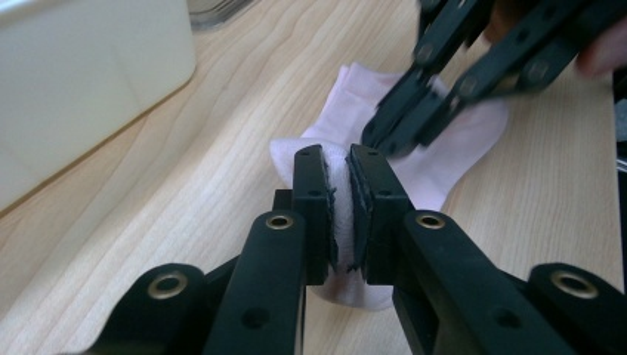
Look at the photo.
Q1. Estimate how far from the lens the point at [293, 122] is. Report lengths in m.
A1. 0.191 m

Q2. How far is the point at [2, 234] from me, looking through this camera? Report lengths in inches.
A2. 5.4 in

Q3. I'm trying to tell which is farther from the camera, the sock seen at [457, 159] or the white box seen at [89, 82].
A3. The sock

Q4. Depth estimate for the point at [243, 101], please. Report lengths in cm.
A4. 19.6 cm

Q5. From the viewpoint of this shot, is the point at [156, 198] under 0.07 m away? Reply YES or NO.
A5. NO

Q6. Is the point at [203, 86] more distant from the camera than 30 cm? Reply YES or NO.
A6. NO

